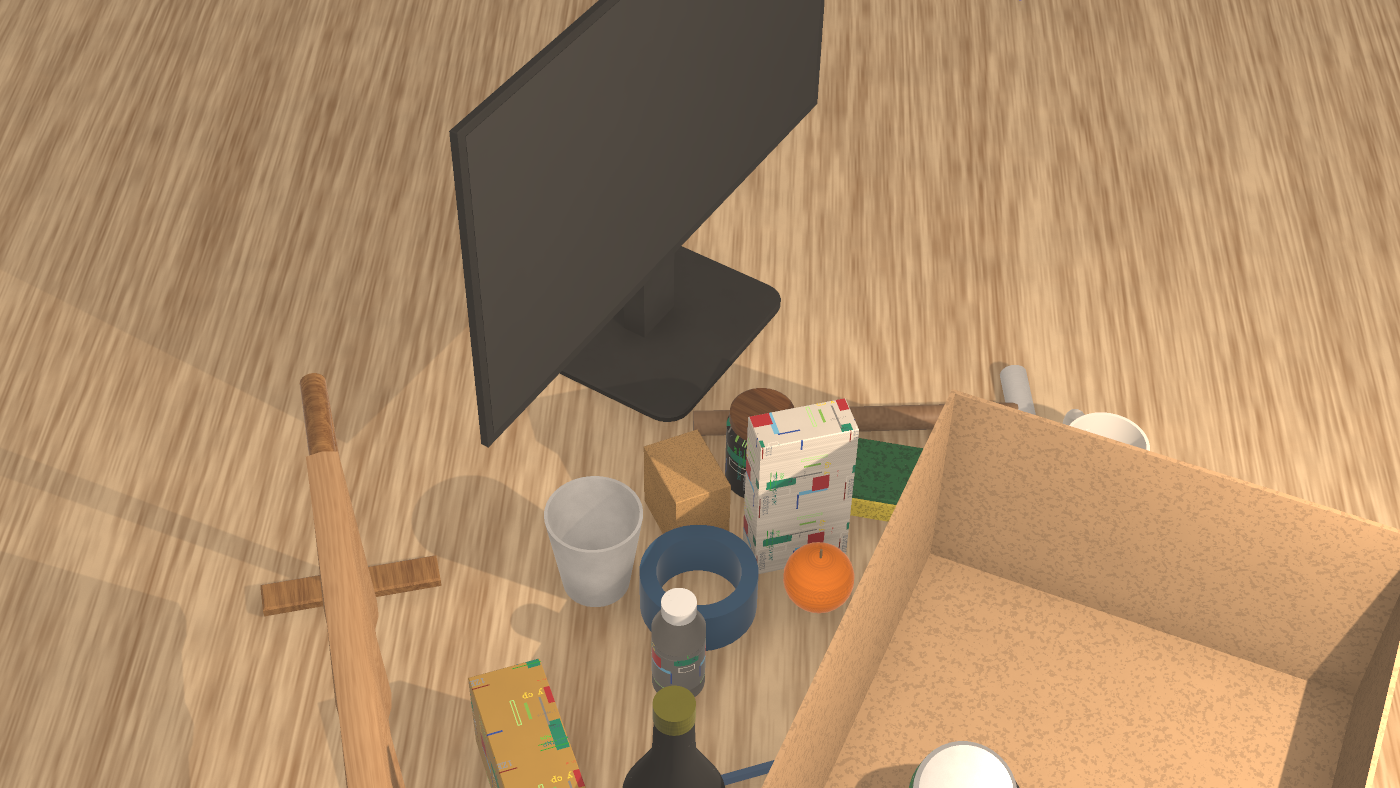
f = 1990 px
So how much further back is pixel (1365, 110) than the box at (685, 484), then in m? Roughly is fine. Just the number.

0.5

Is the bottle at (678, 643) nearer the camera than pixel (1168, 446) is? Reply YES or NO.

YES

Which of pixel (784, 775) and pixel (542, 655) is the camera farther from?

pixel (542, 655)

